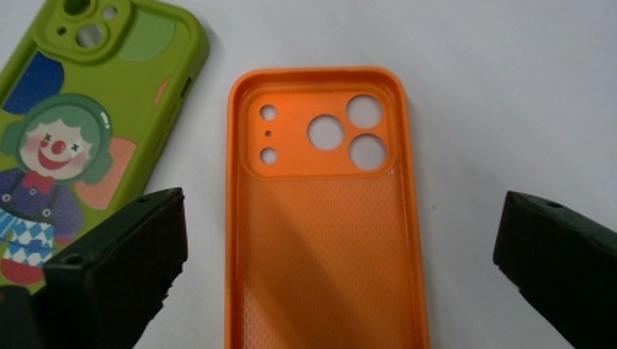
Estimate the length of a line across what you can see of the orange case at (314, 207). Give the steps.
Actual span ≈ 7.6 cm
Endpoints: (227, 207), (416, 207)
Span in the image = 416 - 227 = 189 px
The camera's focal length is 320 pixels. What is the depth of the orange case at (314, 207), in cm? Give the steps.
Depth = focal length × actual span / span in the image = 320 × 7.6 / 189 = 12.9 cm
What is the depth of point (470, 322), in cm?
12.3
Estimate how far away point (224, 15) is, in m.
0.156
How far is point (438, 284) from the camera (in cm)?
12.7
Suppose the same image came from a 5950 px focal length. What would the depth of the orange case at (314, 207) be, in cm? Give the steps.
Depth = focal length × actual span / span in the image = 5950 × 7.6 / 189 = 239.3 cm
